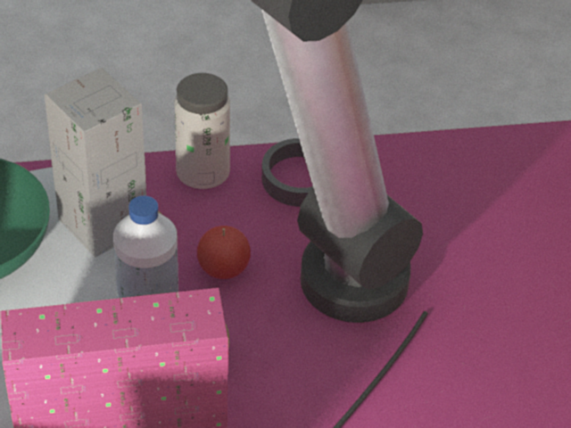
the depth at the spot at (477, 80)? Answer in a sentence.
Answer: The distance between the camera and the spot at (477, 80) comes out to 3.11m.
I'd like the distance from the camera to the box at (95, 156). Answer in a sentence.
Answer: The box at (95, 156) appears at a camera distance of 1.59m.
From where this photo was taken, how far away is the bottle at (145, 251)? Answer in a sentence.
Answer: The distance between the lens and the bottle at (145, 251) is 1.56m.
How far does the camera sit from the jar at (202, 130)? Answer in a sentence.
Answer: In camera coordinates, the jar at (202, 130) has a depth of 1.70m.
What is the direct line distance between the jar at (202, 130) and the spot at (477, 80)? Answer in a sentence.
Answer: The direct distance between the jar at (202, 130) and the spot at (477, 80) works out to 1.49m.
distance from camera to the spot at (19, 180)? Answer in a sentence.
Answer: Along the camera's viewing axis, the spot at (19, 180) is 1.72m out.
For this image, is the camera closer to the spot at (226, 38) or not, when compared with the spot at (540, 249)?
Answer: nope
